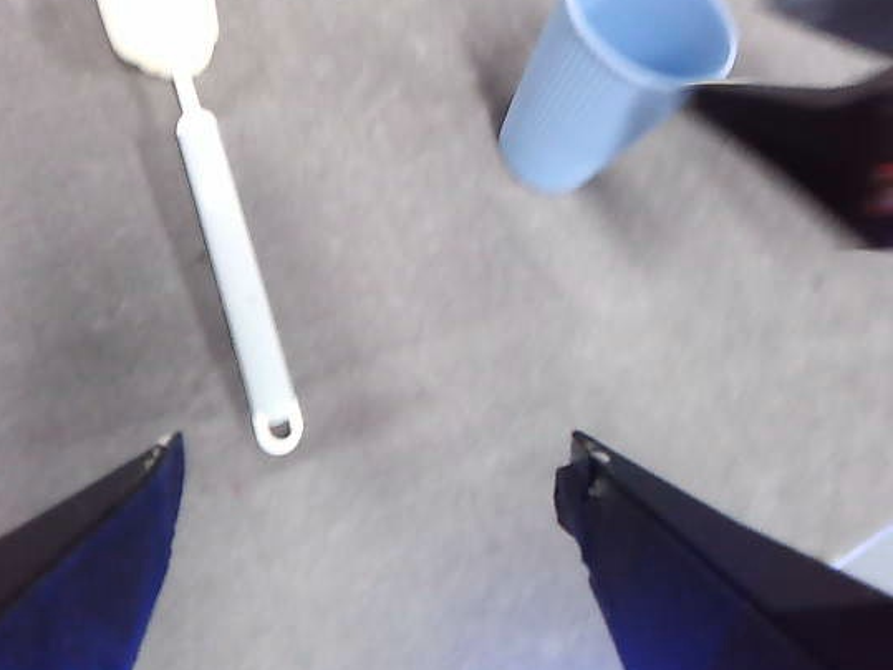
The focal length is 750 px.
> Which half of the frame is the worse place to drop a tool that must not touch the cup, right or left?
Right.
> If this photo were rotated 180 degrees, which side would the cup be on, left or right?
Left.
